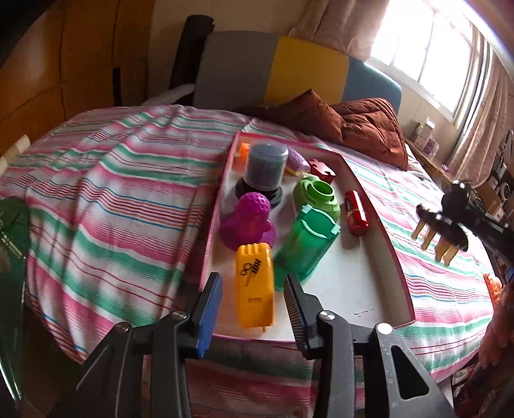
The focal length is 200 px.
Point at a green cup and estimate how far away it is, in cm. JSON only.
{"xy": [306, 246], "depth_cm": 13.9}
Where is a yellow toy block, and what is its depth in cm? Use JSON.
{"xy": [255, 287], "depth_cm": 12.3}
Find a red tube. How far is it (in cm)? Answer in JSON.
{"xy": [356, 212], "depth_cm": 21.5}
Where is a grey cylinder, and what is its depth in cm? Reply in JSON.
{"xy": [265, 168], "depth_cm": 19.3}
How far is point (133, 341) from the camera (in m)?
0.060
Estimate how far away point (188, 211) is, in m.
0.206
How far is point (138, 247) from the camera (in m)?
0.164
